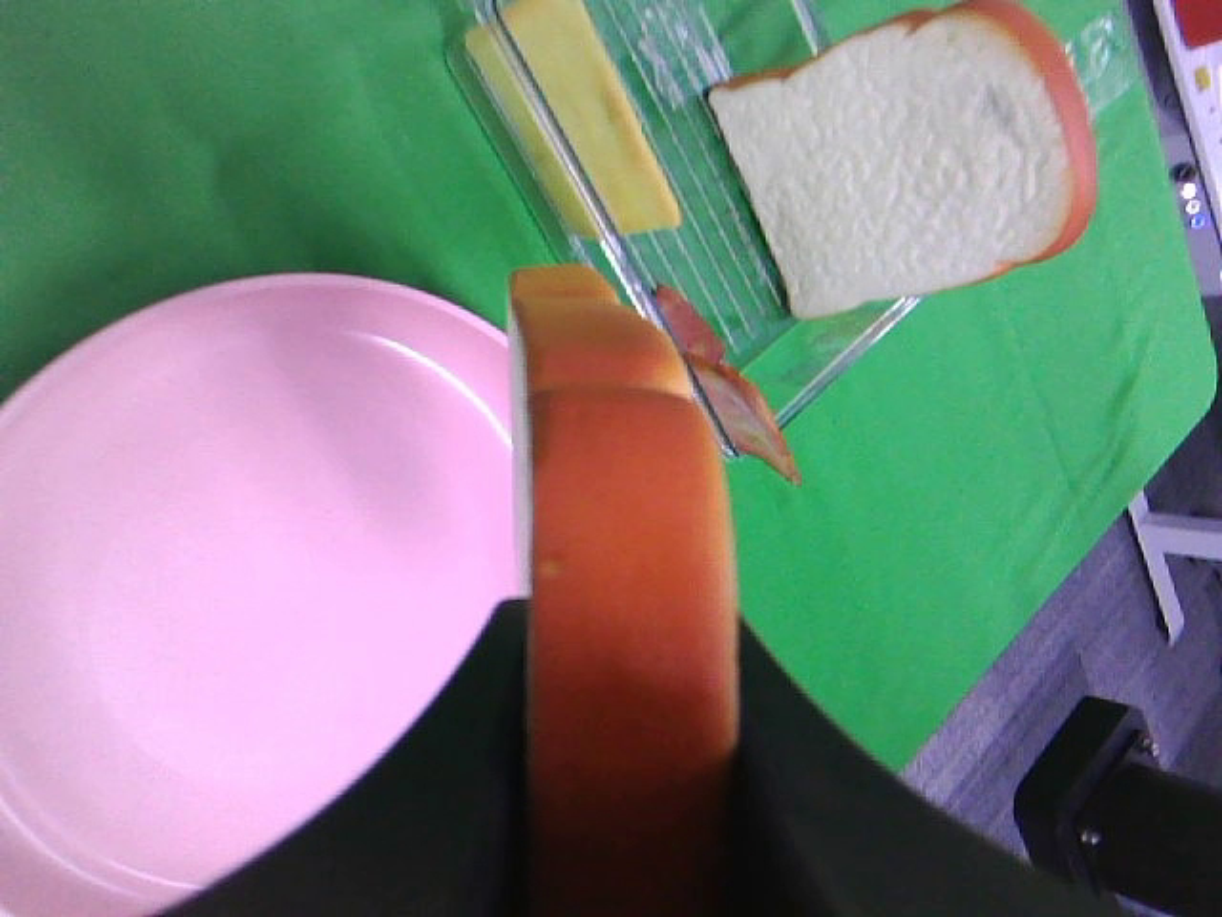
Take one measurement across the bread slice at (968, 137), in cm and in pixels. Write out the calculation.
Real size ≈ 12.7 cm
Opposite edges: (761, 219), (1081, 94)
Apparent size = √((1081 - 761)² + (219 - 94)²) = 344 px
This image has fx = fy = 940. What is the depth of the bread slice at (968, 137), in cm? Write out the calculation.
Depth = focal length × real size / apparent size = 940 × 12.7 / 344 = 34.7 cm
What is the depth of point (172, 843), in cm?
27.6
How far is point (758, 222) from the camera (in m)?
0.406
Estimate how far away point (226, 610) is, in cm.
28.7
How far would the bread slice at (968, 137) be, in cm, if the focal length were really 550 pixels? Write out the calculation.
Depth = focal length × real size / apparent size = 550 × 12.7 / 344 = 20.3 cm
